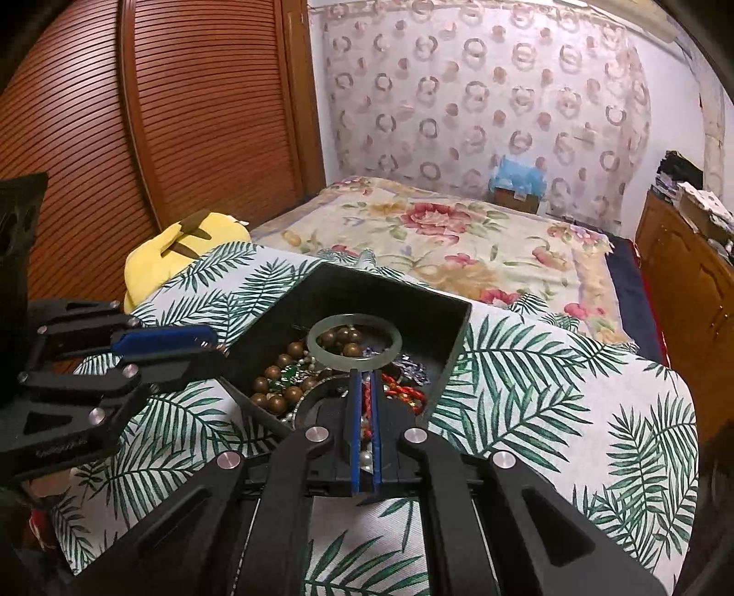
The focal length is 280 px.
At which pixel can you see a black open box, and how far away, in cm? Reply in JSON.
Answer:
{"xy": [427, 303], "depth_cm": 19.6}

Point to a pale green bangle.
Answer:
(354,342)

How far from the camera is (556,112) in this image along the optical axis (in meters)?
1.122

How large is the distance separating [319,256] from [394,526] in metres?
0.804

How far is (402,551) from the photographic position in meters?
0.116

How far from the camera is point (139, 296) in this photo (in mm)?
453

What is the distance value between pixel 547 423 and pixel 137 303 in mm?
677

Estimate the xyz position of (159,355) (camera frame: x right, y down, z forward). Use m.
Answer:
(-0.092, 0.020, 0.101)

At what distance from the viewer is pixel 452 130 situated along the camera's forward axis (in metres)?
1.553

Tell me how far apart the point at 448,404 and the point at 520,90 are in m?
1.951

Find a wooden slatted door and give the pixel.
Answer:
[138,138]

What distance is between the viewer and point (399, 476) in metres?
0.067

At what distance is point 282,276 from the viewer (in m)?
0.323

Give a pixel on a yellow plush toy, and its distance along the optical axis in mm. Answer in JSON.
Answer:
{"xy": [184, 239], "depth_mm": 590}

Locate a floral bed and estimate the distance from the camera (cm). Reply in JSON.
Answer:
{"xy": [459, 229], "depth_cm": 97.8}

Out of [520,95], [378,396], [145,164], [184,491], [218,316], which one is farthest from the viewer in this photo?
[520,95]

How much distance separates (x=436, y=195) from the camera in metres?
1.205

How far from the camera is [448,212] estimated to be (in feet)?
3.546

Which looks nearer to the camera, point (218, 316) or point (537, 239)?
point (218, 316)

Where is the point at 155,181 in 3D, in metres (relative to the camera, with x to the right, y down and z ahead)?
(-0.643, -0.394, 0.621)

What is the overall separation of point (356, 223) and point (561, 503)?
1.058m

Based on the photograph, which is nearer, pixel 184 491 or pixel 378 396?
pixel 184 491
